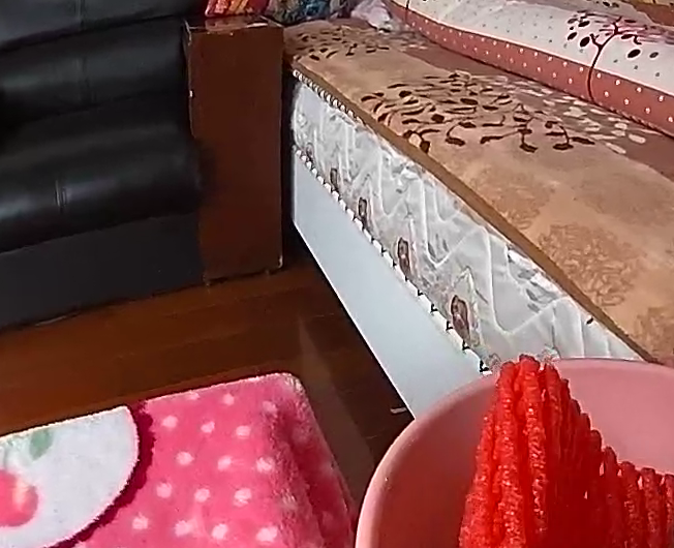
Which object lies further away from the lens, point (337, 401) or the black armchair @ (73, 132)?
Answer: the black armchair @ (73, 132)
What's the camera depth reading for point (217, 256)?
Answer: ~1.35 m
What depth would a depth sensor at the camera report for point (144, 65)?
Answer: ~1.48 m
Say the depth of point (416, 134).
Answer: ~0.72 m
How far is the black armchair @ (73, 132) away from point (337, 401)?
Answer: ~0.82 m
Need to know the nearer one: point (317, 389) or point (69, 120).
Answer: point (317, 389)
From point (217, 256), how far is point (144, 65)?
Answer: ~0.56 m
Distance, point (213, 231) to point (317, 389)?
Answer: ~0.44 m
